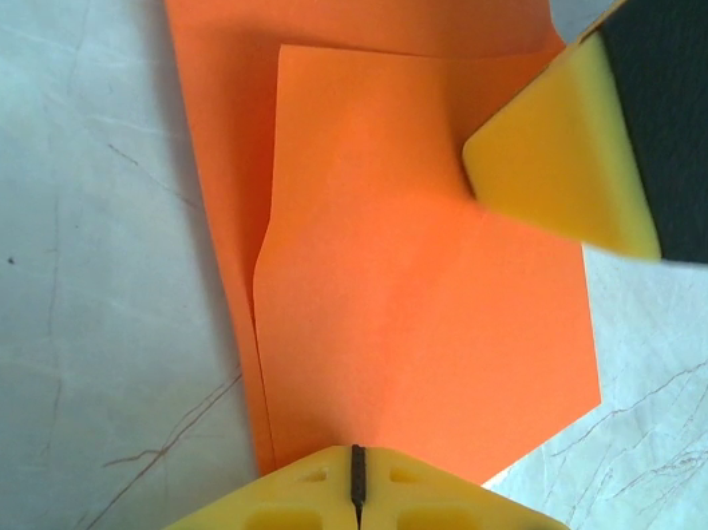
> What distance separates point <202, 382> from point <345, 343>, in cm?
2.6 cm
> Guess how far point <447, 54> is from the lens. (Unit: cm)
10.6 cm
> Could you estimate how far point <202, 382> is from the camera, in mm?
80 mm
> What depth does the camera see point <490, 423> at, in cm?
11.4 cm
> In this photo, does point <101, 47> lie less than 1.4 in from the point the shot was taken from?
Nope
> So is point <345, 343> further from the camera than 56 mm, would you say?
Yep
